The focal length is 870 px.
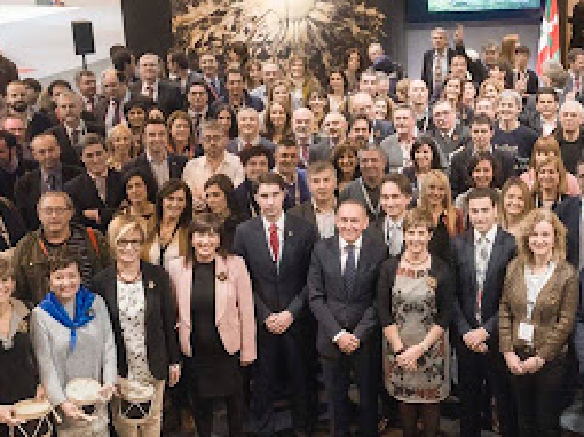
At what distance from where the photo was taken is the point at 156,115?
6.02 m

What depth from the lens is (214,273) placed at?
445 cm

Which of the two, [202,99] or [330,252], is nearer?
[330,252]

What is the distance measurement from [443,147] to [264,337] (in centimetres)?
202

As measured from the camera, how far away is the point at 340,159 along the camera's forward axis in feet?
17.5

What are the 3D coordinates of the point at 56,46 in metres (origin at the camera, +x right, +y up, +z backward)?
(-4.14, 3.05, -15.55)

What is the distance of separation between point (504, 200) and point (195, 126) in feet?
10.6

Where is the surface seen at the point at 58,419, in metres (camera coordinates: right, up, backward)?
(-1.05, -0.91, -4.22)

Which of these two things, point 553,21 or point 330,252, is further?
point 553,21

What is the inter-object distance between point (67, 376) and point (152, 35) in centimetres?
634

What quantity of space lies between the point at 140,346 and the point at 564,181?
255cm

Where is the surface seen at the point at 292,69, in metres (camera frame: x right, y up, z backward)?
(0.00, 1.36, -7.87)

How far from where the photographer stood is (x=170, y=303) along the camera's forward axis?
4419 mm

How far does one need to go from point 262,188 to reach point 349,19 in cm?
697

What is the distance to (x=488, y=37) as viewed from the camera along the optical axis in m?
11.9

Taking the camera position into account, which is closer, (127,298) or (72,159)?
(127,298)

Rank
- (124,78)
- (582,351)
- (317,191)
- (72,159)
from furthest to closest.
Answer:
(124,78) → (72,159) → (317,191) → (582,351)

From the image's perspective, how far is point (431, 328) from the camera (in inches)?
171

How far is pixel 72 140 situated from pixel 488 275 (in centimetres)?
373

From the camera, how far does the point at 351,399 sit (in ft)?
17.7

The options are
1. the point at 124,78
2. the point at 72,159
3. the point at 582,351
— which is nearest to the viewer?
the point at 582,351

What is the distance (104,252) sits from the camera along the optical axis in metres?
4.79

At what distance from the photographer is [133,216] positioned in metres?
4.74
